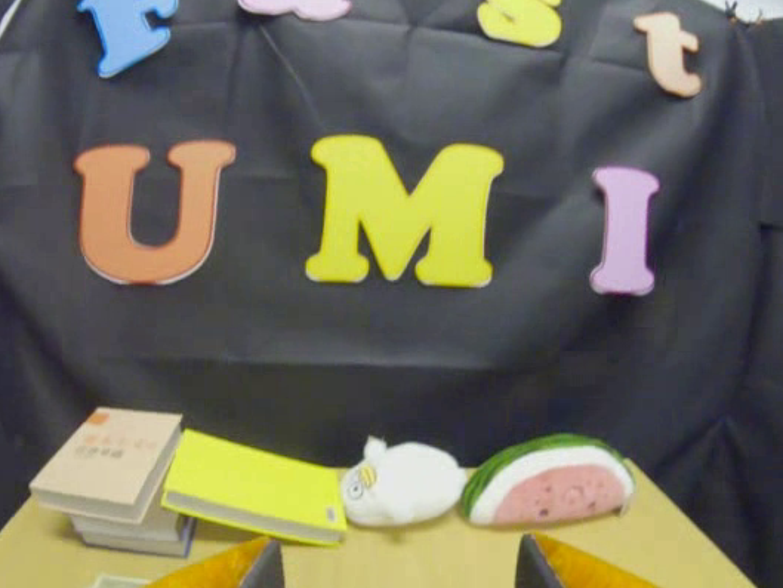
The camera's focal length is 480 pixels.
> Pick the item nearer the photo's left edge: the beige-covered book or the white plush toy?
The beige-covered book
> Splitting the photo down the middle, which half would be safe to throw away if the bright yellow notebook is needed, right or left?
Right
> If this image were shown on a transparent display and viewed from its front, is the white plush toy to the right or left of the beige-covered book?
Right
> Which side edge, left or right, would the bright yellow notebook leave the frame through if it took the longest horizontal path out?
Right
